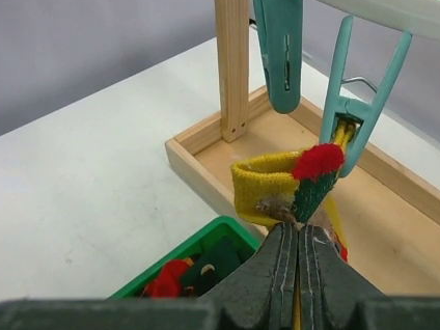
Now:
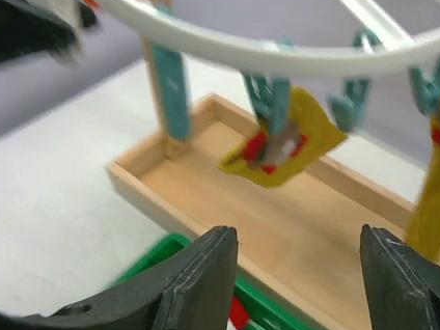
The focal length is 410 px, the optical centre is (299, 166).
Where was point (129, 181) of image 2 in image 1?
[185, 158]
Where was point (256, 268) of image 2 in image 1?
hidden
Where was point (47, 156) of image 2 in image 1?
[108, 125]
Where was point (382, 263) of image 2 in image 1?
on the gripper
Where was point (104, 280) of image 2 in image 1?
[151, 254]
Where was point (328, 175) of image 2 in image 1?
[387, 176]
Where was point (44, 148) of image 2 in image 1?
[106, 118]
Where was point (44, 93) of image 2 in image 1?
[111, 65]
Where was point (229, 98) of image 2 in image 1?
hidden
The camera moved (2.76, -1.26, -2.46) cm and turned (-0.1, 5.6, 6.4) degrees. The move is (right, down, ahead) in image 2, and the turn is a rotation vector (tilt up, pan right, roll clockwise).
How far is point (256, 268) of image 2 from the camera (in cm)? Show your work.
In image 1: hidden, so can't triangulate
Depth ~ 53.0 cm
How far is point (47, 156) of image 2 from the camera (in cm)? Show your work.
In image 1: (108, 125)
Lens distortion: small
Without the rotation = (108, 125) rotated by (0.1, -5.6, -6.4) degrees = (53, 147)
Shift in y = 147 - 156 = -9 px, too small to triangulate
Depth ~ 69.1 cm
